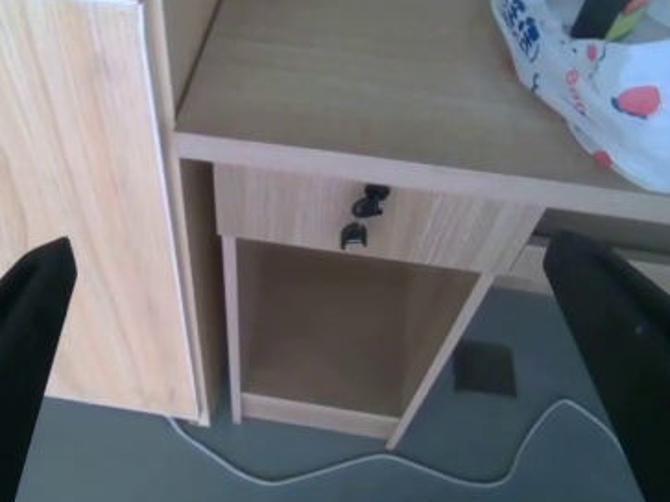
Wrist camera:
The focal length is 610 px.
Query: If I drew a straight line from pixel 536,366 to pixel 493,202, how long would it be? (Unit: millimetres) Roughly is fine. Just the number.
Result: 724
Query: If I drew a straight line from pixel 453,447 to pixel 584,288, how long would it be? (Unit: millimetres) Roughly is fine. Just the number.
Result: 994
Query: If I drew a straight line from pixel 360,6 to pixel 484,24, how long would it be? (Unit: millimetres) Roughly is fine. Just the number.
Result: 117
